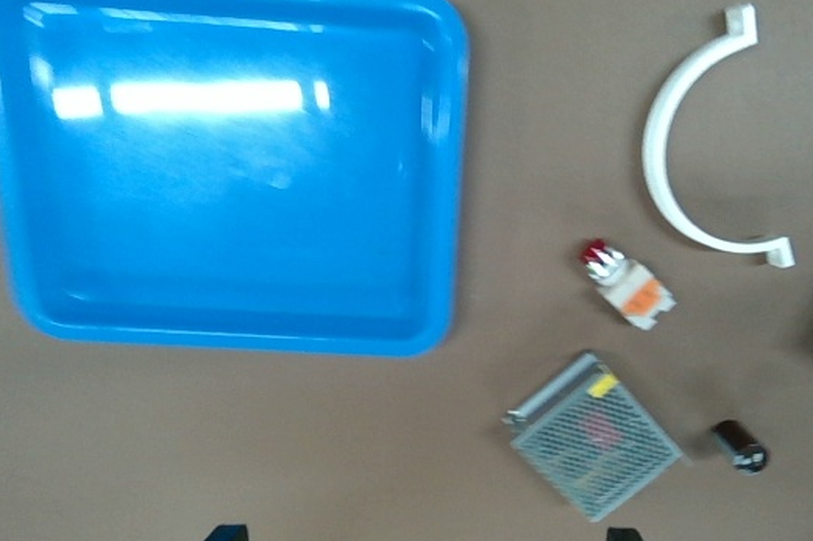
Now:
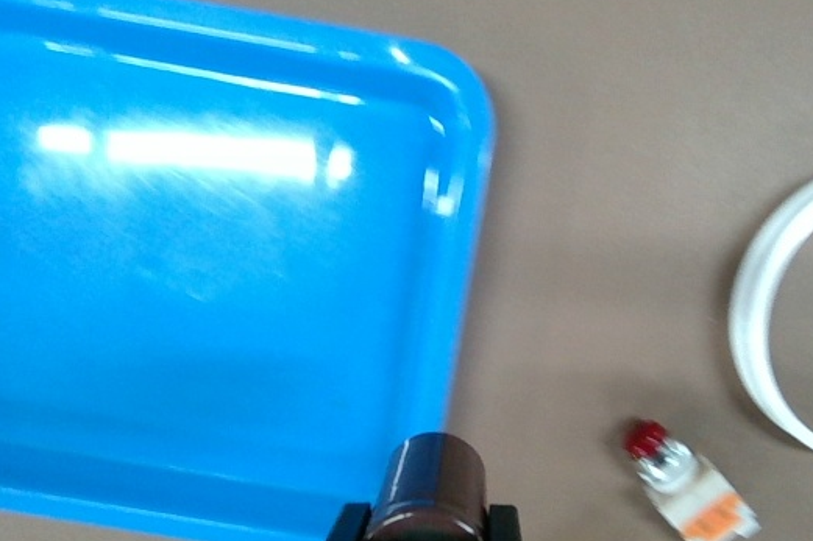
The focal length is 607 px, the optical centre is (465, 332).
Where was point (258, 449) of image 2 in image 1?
[327, 290]
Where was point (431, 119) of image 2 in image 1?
[423, 40]
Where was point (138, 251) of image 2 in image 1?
[228, 157]
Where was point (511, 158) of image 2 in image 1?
[480, 61]
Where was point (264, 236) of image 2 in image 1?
[315, 136]
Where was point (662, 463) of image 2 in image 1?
[603, 265]
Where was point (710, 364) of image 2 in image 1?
[632, 195]
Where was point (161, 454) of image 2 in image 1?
[260, 302]
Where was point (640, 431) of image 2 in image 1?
[588, 246]
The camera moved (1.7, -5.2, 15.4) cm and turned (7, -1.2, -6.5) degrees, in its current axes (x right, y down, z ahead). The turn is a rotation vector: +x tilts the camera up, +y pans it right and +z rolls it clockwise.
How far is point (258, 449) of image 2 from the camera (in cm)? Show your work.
In image 1: (327, 290)
Lens distortion: small
Corrected for the turn = (327, 290) rotated by (-7, 1.2, 6.5) degrees = (342, 350)
Disparity in y = 350 - 449 = -99 px
Pixels from centre = 350 - 332 = 18 px
Depth = (focal length × move down - pixels from centre × move ahead) / disparity = (607 × (-5.2) - 18 × 15.4) / (-99) = (-3156.4 - 277.2) / (-99) = -3433.6 / (-99) = 34.7 cm
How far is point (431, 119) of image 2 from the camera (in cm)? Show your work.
In image 1: (423, 40)
Lens distortion: small
Corrected for the turn = (423, 40) rotated by (-7, 1.2, 6.5) degrees = (465, 125)
Disparity in x = 465 - 431 = 34 px
Pixels from centre = 465 - 465 = 0 px
Depth = (focal length × move right - pixels from centre × move ahead) / disparity = (607 × 1.7 - 0 × 15.4) / 34 = (1031.9 - 0) / 34 = 1031.9 / 34 = 30.4 cm
